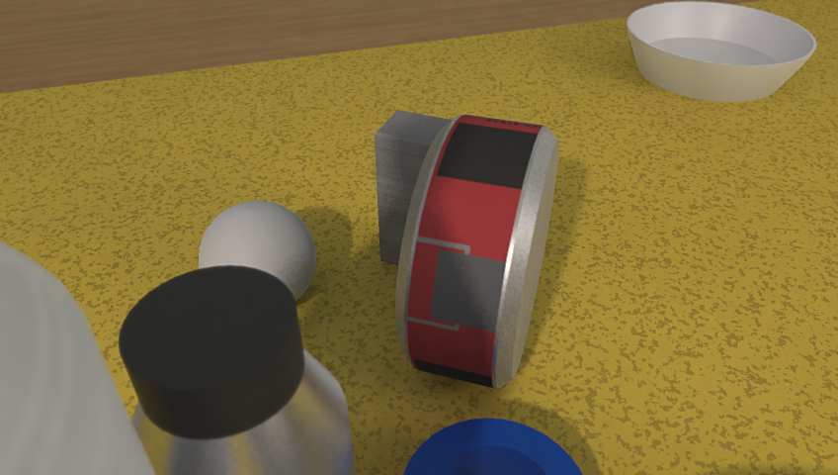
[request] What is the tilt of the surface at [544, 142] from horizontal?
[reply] 45°
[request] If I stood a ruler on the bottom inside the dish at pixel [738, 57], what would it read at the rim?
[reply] 2.2 cm
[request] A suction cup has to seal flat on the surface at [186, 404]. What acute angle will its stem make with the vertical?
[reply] 90°
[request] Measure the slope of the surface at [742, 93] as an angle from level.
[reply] 64°
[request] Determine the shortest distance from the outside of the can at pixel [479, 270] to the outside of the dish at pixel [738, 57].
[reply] 19.2 cm
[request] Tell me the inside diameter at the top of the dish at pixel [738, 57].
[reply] 10.8 cm
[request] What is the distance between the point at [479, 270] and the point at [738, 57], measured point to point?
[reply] 34.9 cm
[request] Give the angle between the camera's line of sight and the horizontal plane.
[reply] 38°
